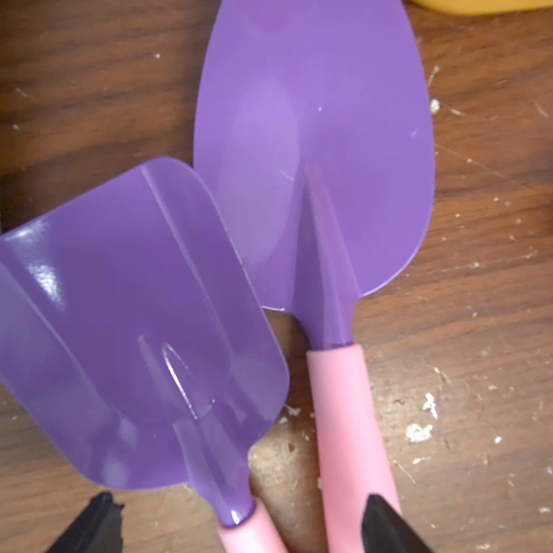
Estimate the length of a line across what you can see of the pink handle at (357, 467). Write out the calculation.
True span ~ 2.0 cm
Edge pixels: (320, 472), (389, 463)
Span in the image = sqrt((389 - 320)**2 + (472 - 463)**2) = 70 px
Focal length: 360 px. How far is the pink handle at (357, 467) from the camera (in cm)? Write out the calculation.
Distance = focal length * true span / span in the image = 360 * 2.0 / 70 = 10.3 cm
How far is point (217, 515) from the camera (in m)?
0.117
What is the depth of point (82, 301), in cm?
9.5
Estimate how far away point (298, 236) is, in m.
0.110
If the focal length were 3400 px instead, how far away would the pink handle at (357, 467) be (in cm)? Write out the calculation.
Distance = focal length * true span / span in the image = 3400 * 2.0 / 70 = 97.1 cm
